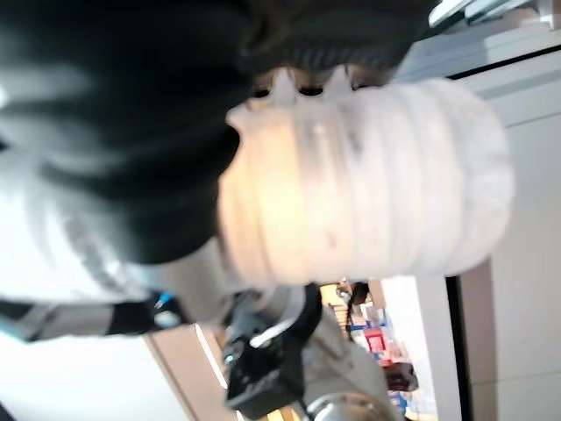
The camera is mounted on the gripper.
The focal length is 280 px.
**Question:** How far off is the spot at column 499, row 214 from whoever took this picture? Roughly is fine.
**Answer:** The camera is 3 inches from the spot at column 499, row 214.

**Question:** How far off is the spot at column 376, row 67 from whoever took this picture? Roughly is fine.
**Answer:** The camera is 3 inches from the spot at column 376, row 67.

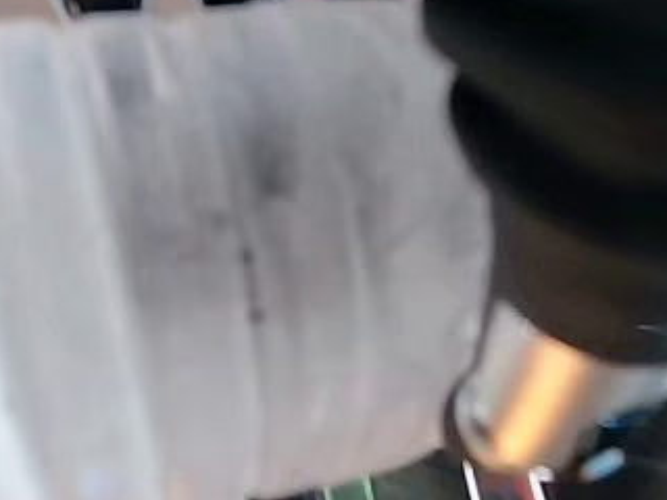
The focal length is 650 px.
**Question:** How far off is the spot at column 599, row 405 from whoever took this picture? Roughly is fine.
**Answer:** The camera is 4 inches from the spot at column 599, row 405.

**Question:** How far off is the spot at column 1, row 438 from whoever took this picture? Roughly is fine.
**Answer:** The camera is 3 inches from the spot at column 1, row 438.

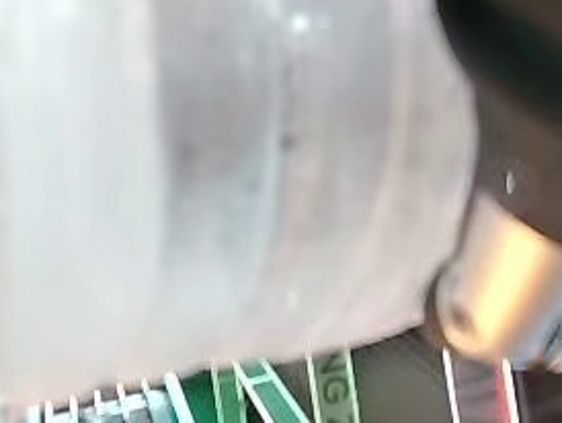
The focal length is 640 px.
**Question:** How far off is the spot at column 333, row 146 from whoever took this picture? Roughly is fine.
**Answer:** The camera is 4 inches from the spot at column 333, row 146.

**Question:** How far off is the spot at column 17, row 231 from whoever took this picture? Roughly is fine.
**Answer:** The camera is 4 inches from the spot at column 17, row 231.

